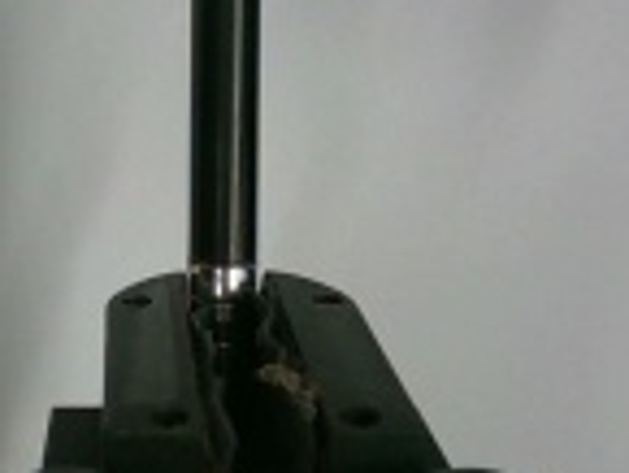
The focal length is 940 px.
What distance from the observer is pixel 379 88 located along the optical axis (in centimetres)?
18.5

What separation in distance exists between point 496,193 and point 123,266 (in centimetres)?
7.4

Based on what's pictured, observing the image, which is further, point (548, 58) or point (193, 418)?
point (548, 58)

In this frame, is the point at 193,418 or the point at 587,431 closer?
the point at 193,418

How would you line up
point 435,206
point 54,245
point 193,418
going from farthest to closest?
point 435,206 > point 54,245 > point 193,418

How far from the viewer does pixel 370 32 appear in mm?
184

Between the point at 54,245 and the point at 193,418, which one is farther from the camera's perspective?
the point at 54,245

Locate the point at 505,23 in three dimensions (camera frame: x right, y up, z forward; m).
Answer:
(0.034, 0.040, 0.192)

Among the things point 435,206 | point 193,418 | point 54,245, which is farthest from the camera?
point 435,206

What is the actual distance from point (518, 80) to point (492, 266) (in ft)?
0.118

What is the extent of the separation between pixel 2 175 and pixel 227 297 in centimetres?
8.2

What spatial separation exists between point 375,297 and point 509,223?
3.0 centimetres

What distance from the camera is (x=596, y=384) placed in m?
0.201

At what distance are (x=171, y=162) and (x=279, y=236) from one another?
2.5cm

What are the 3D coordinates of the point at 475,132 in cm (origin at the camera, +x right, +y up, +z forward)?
(2.9, 1.9, 19.1)

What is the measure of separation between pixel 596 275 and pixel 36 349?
0.111m

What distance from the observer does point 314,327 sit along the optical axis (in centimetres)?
9.4

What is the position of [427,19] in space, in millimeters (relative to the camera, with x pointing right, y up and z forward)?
(20, 40, 187)

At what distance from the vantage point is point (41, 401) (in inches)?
6.48

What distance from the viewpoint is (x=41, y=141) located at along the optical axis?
16.4cm

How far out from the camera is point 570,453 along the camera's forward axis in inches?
7.85

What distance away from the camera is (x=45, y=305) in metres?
0.165

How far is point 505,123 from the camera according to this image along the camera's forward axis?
0.633ft
